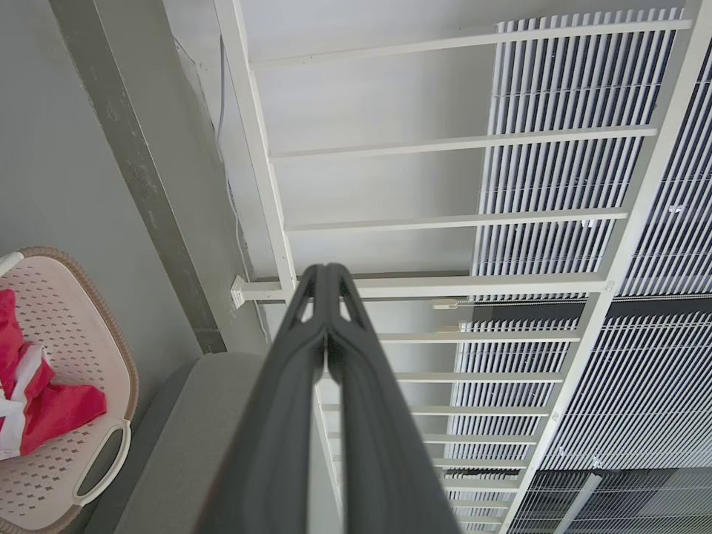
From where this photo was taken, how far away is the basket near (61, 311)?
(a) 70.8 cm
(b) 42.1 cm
(b)
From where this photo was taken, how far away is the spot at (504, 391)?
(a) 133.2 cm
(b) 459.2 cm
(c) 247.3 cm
(a)
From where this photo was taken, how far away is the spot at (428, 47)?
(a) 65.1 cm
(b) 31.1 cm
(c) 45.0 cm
(a)
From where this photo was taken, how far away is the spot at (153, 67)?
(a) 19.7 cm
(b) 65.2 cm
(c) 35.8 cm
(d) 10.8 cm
(b)
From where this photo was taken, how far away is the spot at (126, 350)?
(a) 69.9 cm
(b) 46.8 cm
(b)
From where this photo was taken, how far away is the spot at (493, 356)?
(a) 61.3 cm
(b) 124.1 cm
(b)
